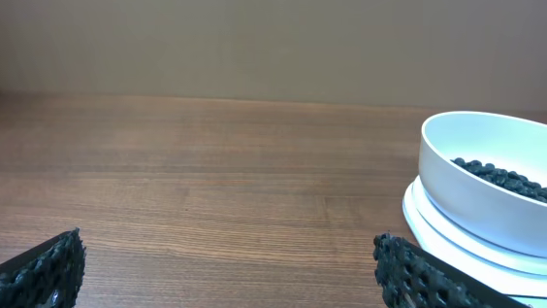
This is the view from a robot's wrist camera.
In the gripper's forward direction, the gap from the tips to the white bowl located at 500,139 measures 24 cm.
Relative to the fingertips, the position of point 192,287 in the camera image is lower.
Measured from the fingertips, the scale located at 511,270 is 29 cm away.
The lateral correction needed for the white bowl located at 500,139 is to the right.
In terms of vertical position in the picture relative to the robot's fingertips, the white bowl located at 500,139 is further up.
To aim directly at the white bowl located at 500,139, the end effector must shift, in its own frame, down.
